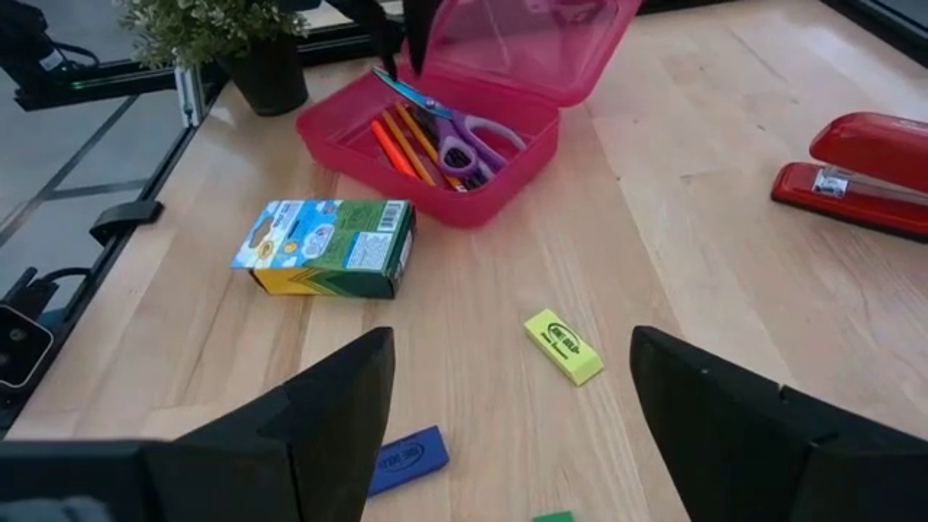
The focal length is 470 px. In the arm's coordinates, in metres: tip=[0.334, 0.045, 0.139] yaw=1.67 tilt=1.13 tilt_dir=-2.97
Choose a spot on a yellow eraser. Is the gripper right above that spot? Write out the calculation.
Yellow eraser: pixel (564, 348)
Going straight down, the gripper lands: below the picture
Gap right in the picture ≈ 0.024 m
Gap up in the picture ≈ 0.088 m
Picture right, in the arm's axes = (cos(yaw), sin(yaw)) = (cos(1.67), sin(1.67)) = (-0.099, 0.995)
Picture up, in the arm's axes = (-sin(yaw), cos(yaw)) = (-0.995, -0.099)
Move = gap right * picture right + gap up * picture up = 0.024 * (-0.099, 0.995) + 0.088 * (-0.995, -0.099) = (-0.090, 0.015) m
New position = tip + move = (0.334, 0.045) + (-0.090, 0.015) = (0.244, 0.060) m
Distance to move = sqrt((-0.090)^2 + 0.015^2) = 0.091 m
Lined up (within 0.02 m)? 0.091 >= 0.02, so no
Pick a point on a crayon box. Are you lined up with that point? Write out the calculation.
Crayon box: pixel (326, 247)
Going straight down, the gripper lands: below the picture
Gap right in the picture ≈ -0.126 m
Gap up in the picture ≈ 0.168 m
Picture right, in the arm's axes = (cos(yaw), sin(yaw)) = (cos(1.67), sin(1.67)) = (-0.099, 0.995)
Picture up, in the arm's axes = (-sin(yaw), cos(yaw)) = (-0.995, -0.099)
Move = gap right * picture right + gap up * picture up = -0.126 * (-0.099, 0.995) + 0.168 * (-0.995, -0.099) = (-0.155, -0.142) m
New position = tip + move = (0.334, 0.045) + (-0.155, -0.142) = (0.179, -0.097) m
Distance to move = sqrt((-0.155)^2 + (-0.142)^2) = 0.210 m
Lined up (within 0.02 m)? 0.210 >= 0.02, so no
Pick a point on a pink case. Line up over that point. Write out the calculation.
Pink case: pixel (500, 65)
Going straight down, the gripper lands: below the picture
Gap right in the picture ≈ 0.007 m
Gap up in the picture ≈ 0.380 m
Picture right, in the arm's axes = (cos(yaw), sin(yaw)) = (cos(1.67), sin(1.67)) = (-0.099, 0.995)
Picture up, in the arm's axes = (-sin(yaw), cos(yaw)) = (-0.995, -0.099)
Move = gap right * picture right + gap up * picture up = 0.007 * (-0.099, 0.995) + 0.380 * (-0.995, -0.099) = (-0.379, -0.031) m
New position = tip + move = (0.334, 0.045) + (-0.379, -0.031) = (-0.045, 0.014) m
Distance to move = sqrt((-0.379)^2 + (-0.031)^2) = 0.380 m
Lined up already (within 0.02 m)? 0.380 >= 0.02, so no
